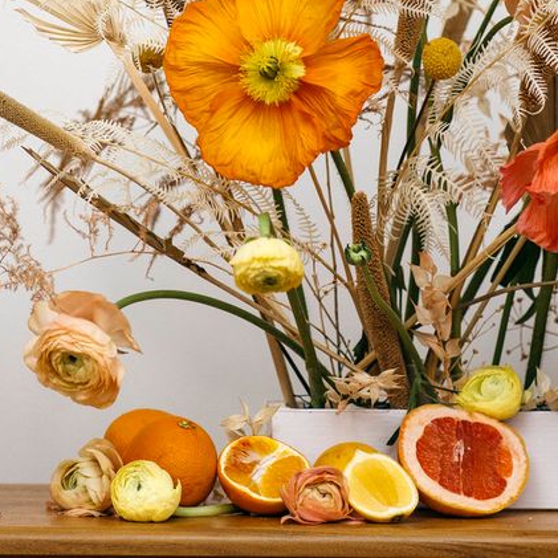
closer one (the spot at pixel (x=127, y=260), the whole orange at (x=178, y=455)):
The whole orange at (x=178, y=455).
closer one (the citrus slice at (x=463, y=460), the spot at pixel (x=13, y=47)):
The citrus slice at (x=463, y=460).
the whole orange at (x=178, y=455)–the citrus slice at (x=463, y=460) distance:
0.22 meters.
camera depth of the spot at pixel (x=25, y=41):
1.86 meters.
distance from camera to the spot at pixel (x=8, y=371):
1.82 meters.
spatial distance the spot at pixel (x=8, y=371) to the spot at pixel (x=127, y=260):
0.15 meters.
